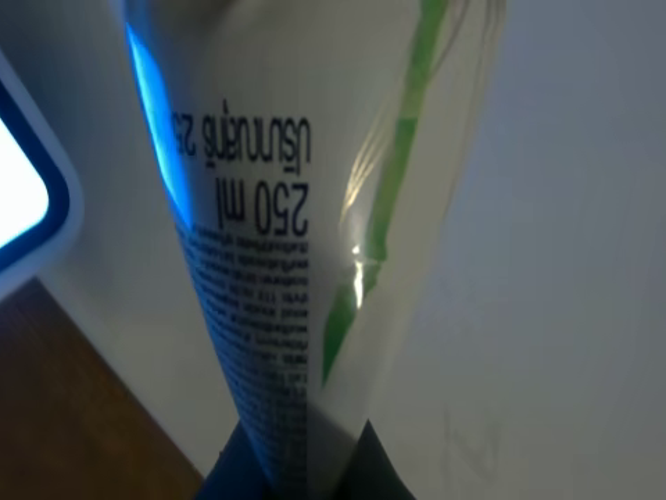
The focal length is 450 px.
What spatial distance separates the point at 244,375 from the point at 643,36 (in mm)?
164

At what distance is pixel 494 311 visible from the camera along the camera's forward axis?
0.701 ft

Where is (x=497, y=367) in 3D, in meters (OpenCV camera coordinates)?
(0.082, 0.059, 0.232)

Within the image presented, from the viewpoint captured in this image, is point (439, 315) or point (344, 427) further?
point (439, 315)

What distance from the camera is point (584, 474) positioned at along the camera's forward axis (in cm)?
27.0

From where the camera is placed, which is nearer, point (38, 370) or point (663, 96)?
point (663, 96)

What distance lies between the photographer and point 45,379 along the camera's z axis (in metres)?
0.22

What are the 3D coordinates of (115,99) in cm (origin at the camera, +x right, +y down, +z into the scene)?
(-8.7, -6.1, 17.5)

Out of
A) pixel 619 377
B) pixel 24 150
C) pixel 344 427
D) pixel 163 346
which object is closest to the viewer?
pixel 344 427

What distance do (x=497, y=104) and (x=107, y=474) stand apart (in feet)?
0.90

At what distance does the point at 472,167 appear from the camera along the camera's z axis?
17.7 centimetres

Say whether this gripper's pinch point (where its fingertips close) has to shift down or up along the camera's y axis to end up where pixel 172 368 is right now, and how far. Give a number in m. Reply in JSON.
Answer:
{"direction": "down", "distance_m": 0.036}

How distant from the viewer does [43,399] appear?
8.64 inches

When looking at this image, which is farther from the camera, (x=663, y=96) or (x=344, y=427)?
(x=663, y=96)

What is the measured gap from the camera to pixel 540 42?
0.15 metres

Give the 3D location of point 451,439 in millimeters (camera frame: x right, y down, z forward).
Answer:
(69, 110, 267)

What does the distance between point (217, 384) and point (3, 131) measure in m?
0.18

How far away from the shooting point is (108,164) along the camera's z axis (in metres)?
0.19

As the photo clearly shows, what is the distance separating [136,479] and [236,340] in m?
0.27

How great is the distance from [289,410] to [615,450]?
26.4cm

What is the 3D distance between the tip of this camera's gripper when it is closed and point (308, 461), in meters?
0.03

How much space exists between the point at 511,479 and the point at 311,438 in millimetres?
267

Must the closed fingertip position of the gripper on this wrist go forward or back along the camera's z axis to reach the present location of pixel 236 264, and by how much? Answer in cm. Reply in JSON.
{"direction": "back", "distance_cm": 3.6}

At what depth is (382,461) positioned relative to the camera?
6.5 centimetres

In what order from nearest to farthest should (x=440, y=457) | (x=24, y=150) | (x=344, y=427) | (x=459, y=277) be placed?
(x=344, y=427), (x=24, y=150), (x=459, y=277), (x=440, y=457)

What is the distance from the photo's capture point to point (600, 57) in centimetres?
15.3

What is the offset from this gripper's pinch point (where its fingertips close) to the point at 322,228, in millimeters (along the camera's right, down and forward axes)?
(5, -37, -37)
